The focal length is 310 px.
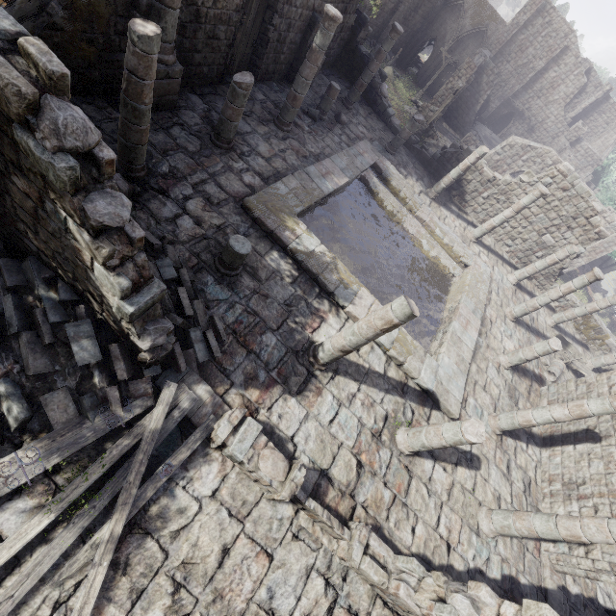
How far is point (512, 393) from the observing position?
42.3ft

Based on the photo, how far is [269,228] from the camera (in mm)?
9352

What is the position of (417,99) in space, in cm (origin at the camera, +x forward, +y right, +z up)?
(3334, 1183, 2256)

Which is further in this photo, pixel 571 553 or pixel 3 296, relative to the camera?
pixel 571 553

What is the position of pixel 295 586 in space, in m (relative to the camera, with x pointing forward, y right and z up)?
(5.80, -0.23, -5.25)

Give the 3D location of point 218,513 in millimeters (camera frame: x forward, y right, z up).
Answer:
(5652, -1652, -3771)

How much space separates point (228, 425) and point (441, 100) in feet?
118

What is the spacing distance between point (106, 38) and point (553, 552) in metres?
19.0

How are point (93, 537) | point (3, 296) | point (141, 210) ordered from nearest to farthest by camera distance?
point (93, 537), point (3, 296), point (141, 210)

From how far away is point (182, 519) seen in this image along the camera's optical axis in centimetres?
534

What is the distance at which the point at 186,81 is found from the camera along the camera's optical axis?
1041 centimetres

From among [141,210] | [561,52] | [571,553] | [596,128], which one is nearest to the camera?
[141,210]

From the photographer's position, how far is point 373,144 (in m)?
16.8

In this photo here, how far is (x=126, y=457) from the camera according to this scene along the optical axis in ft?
17.4

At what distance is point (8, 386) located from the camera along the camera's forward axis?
468 cm

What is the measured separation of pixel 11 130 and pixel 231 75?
1149cm

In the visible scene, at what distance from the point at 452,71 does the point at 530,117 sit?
11487mm

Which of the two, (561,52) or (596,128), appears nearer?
(561,52)

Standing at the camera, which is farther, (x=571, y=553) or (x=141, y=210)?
(x=571, y=553)

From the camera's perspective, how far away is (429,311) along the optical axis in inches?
503

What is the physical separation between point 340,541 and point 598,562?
8.16 m

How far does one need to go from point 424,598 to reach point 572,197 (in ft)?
65.2

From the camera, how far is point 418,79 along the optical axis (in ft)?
137
